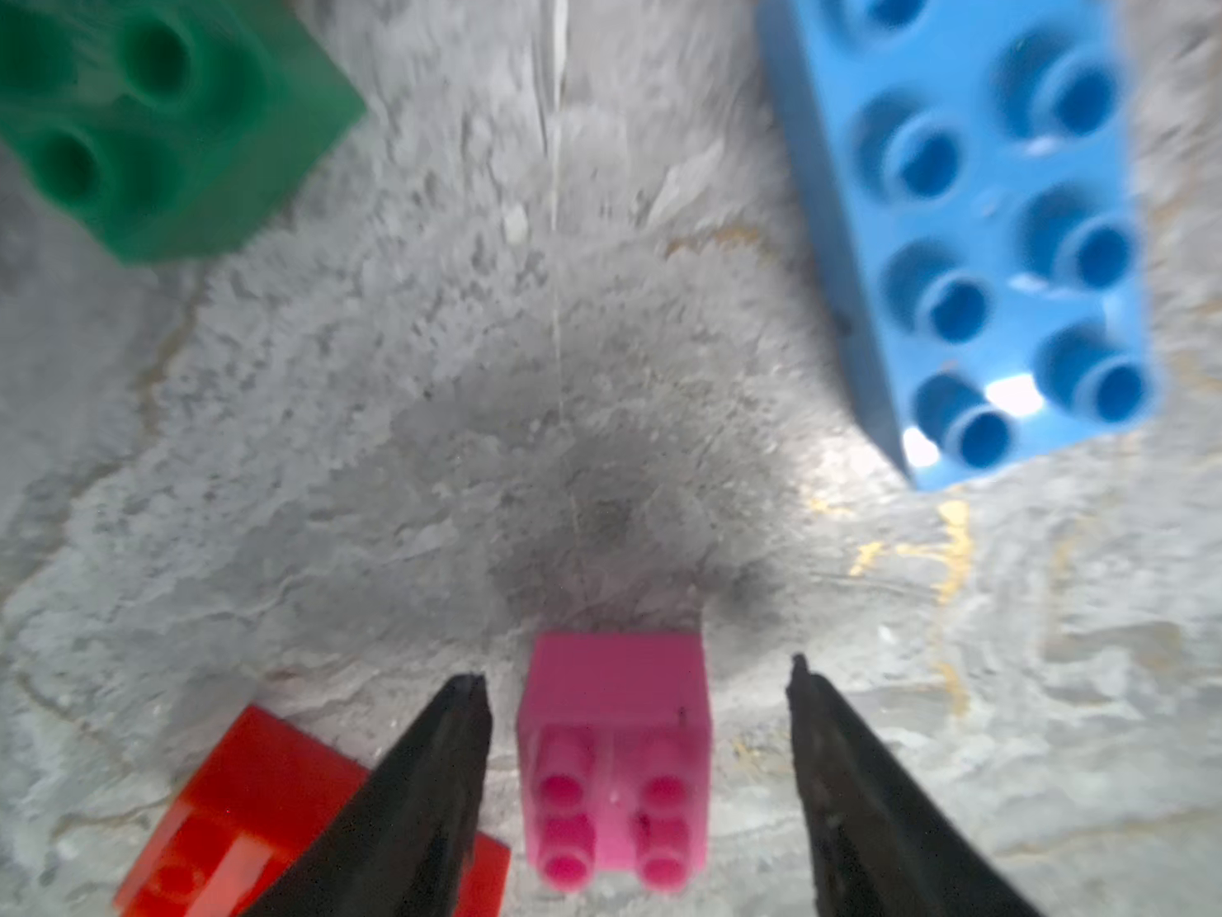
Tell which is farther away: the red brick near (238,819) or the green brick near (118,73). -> the red brick
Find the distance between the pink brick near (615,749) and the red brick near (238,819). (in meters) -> 0.069 meters
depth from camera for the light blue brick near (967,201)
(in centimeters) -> 6.4 centimeters
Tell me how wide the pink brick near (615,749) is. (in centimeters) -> 3.0 centimeters
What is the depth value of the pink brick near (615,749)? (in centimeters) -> 8.7 centimeters
